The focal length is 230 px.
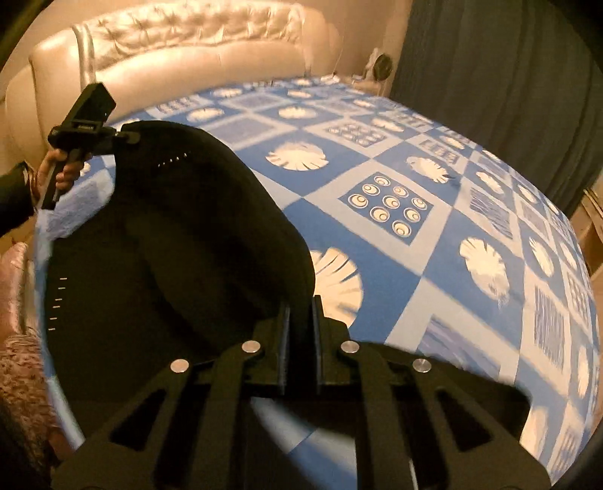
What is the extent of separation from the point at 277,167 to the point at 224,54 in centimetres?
100.6

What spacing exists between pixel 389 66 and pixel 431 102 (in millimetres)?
681

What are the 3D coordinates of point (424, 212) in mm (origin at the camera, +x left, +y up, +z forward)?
(-241, 64, 409)

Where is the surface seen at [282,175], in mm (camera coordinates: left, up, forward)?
(39, 137, 439)

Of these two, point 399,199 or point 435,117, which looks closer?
point 399,199

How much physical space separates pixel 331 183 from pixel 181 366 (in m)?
0.414

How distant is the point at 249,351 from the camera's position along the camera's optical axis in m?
0.073

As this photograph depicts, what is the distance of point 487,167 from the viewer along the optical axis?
0.705 m

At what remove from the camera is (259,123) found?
2.060 feet

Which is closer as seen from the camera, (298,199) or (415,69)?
(298,199)

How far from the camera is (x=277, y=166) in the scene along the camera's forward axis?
18.12 inches

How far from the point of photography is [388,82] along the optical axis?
2.297 m

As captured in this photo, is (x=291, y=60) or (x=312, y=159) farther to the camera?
(x=291, y=60)

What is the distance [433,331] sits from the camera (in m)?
0.246

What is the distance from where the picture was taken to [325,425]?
0.555 feet

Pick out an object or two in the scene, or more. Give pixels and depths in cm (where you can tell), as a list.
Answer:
- blue patterned bedspread (433, 241): 35.6 cm
- black pants (181, 241)

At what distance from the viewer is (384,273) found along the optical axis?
0.303 meters

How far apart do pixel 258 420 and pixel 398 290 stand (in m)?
0.229
